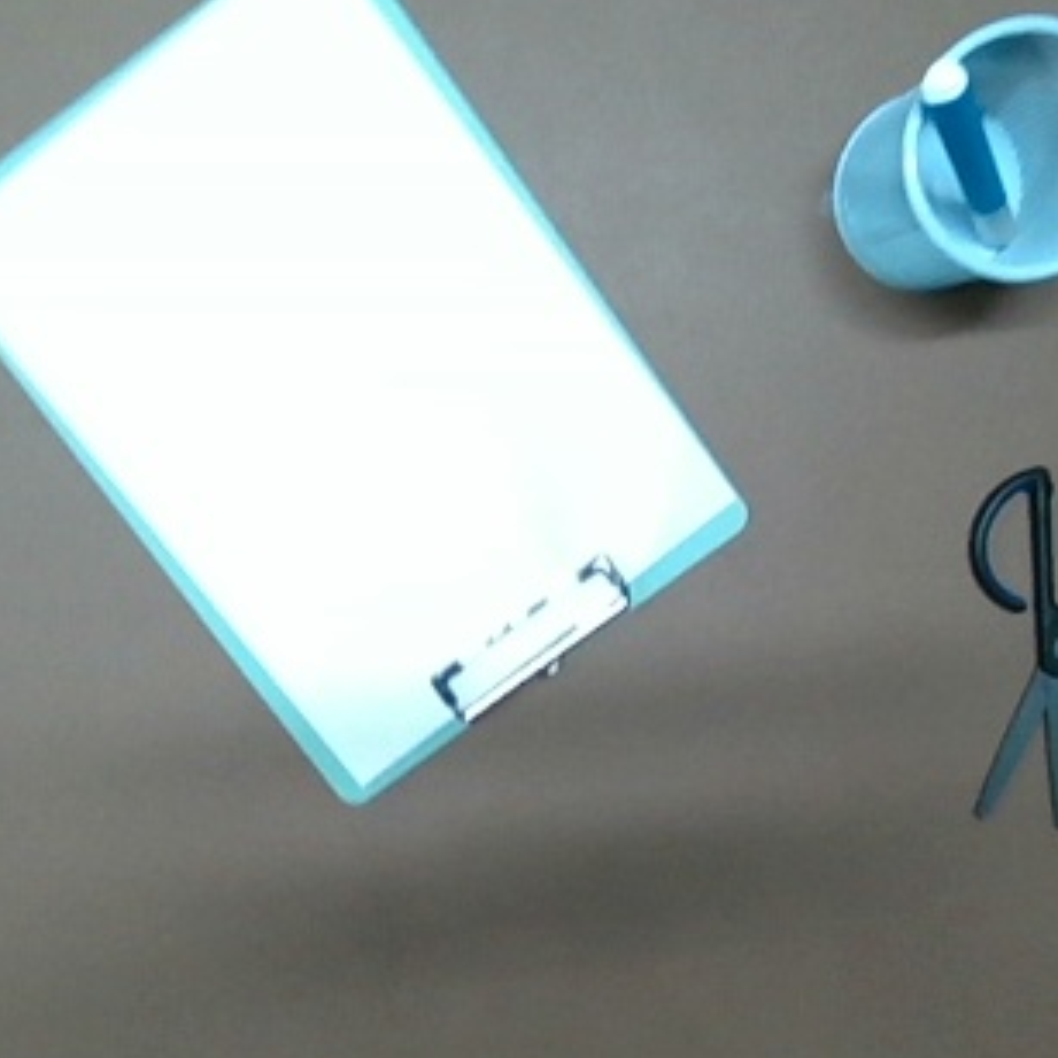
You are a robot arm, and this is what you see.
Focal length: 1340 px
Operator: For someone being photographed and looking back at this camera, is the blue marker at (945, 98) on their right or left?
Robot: left
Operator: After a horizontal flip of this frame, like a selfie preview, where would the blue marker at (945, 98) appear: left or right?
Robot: left
